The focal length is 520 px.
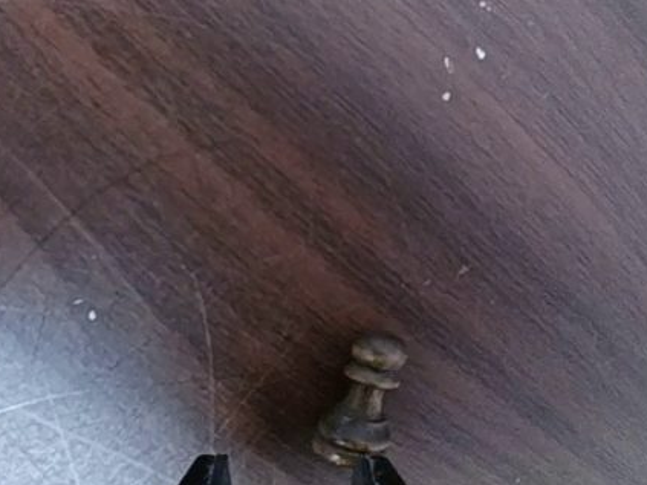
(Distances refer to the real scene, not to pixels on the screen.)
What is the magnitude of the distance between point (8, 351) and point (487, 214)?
11.0 cm

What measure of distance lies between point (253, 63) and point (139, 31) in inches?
0.97

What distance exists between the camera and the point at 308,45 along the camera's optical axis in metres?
0.101

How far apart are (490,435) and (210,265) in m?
0.078

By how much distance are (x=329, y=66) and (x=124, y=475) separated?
0.101m

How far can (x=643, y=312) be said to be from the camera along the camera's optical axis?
12.2 cm

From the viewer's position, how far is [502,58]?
0.353 feet

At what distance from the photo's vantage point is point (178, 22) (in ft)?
0.316

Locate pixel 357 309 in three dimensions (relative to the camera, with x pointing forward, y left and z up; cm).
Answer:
(10.9, -0.7, -1.4)

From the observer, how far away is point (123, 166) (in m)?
0.098

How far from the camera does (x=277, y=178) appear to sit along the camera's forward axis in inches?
4.06

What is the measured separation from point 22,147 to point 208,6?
4.9 centimetres

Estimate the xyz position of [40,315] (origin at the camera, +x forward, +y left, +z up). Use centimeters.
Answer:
(9.9, 6.0, -1.7)

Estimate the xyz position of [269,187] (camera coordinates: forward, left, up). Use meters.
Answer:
(0.103, 0.011, 0.011)

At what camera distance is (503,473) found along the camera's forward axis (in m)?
0.120

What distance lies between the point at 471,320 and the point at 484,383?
16 millimetres

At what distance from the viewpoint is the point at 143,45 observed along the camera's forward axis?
9.6 centimetres

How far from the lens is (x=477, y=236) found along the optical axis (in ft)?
0.364
